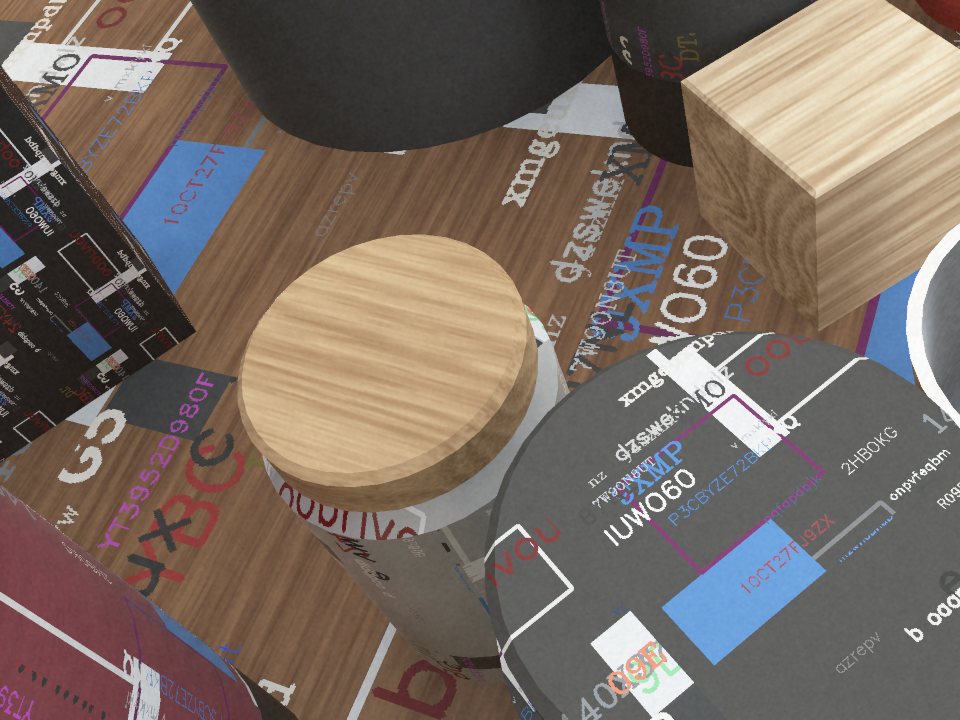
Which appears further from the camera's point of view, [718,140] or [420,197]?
[420,197]

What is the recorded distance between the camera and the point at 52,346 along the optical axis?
14.81 inches

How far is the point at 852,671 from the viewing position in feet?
0.429

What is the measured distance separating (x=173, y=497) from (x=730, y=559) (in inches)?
10.33

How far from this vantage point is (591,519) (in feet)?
0.496

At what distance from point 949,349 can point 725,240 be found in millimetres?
119

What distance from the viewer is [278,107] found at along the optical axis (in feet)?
1.456

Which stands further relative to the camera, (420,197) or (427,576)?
(420,197)

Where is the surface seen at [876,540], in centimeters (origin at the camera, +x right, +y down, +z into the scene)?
(5.1, 2.3, 13.9)

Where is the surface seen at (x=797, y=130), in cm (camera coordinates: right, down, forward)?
(8.8, -6.3, 30.2)

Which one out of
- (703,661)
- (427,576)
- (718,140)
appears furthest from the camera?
(718,140)

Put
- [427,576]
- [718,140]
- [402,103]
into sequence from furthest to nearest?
1. [402,103]
2. [718,140]
3. [427,576]

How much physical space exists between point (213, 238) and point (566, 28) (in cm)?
16.0

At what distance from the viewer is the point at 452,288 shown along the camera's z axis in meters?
0.231

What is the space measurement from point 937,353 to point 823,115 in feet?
0.279

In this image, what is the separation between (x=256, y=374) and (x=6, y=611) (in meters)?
0.072

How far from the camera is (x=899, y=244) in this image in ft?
1.062

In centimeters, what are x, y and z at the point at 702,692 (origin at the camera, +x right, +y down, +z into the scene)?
(2.7, 4.1, 13.4)

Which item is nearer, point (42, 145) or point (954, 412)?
point (954, 412)

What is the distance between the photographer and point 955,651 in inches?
5.08

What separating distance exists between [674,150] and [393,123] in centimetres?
11.0

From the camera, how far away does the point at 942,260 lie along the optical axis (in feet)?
0.775

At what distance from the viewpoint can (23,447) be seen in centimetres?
39.7
